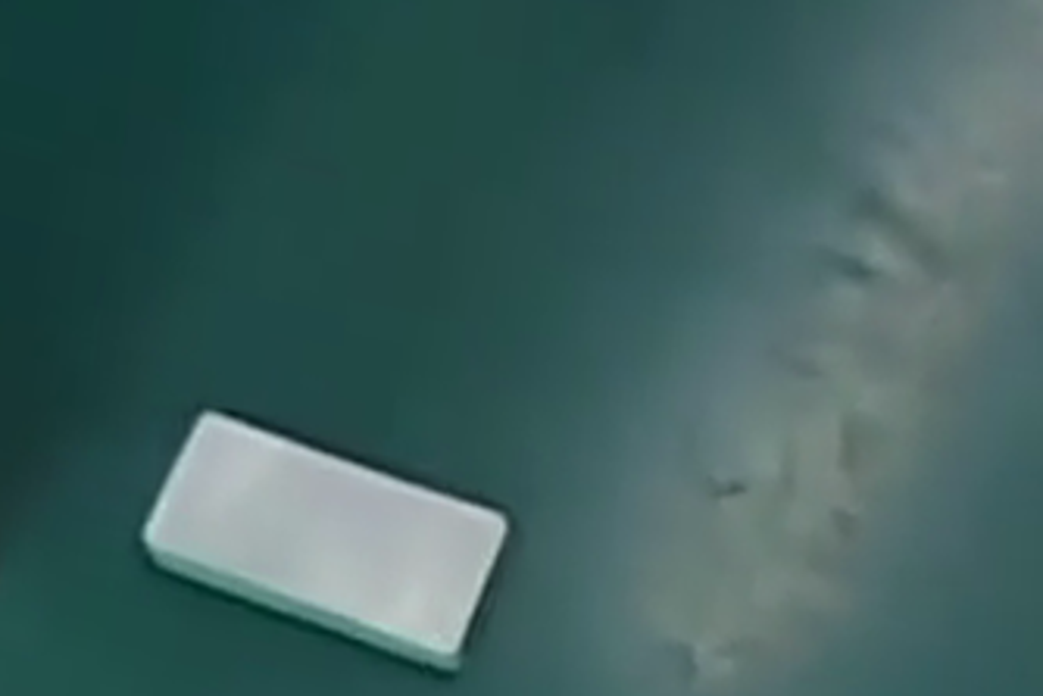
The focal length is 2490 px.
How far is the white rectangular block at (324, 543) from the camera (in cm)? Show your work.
Endpoints: (162, 481), (483, 595)
Actual size ≈ 9.1 cm
Apparent size = √((483 − 162)² + (595 − 481)²) = 341 px
Depth = focal length × actual size ÷ apparent size = 2490 × 9.1 ÷ 341 = 66.4 cm
